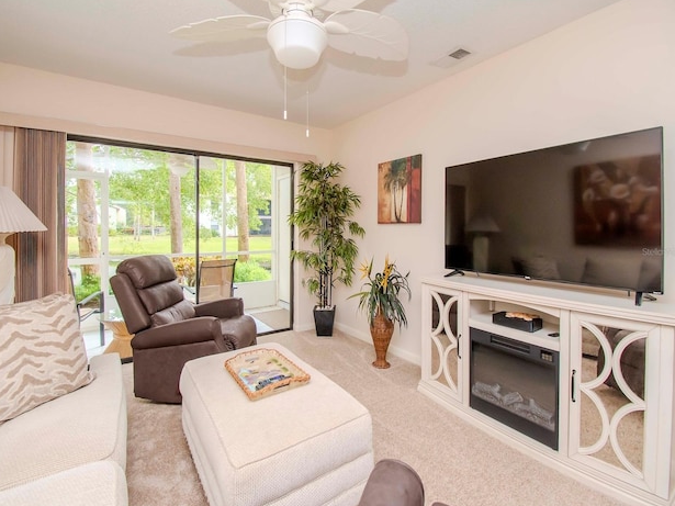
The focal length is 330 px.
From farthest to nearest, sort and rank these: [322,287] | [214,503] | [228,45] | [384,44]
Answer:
[322,287] > [228,45] > [384,44] > [214,503]

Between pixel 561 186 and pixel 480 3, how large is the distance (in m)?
1.14

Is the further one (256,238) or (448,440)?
(256,238)

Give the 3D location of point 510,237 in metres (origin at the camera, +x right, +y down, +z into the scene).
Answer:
(1.14, -0.10, 2.21)

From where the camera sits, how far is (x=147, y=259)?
268cm

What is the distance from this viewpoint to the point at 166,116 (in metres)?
3.26

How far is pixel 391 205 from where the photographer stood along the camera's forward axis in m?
3.48

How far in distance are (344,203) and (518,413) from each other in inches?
106

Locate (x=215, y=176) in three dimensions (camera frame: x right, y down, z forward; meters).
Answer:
(-1.39, -0.88, 3.77)

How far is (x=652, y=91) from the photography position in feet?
5.99

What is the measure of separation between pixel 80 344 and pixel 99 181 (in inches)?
83.9

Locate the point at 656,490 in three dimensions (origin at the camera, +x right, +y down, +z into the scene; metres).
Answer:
(1.41, 1.05, 1.50)

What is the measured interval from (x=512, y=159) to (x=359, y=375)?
2070 mm

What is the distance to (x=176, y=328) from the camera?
2279 mm

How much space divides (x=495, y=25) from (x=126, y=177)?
340 centimetres

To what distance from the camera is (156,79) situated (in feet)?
9.44

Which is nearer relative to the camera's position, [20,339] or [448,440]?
[20,339]

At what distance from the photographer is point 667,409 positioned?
1457 millimetres

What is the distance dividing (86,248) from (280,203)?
2.15m

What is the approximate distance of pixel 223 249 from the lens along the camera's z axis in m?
3.92

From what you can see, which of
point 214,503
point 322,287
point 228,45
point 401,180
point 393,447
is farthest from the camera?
point 322,287

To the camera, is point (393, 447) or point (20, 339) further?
point (393, 447)

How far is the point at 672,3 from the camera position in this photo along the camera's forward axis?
1749mm
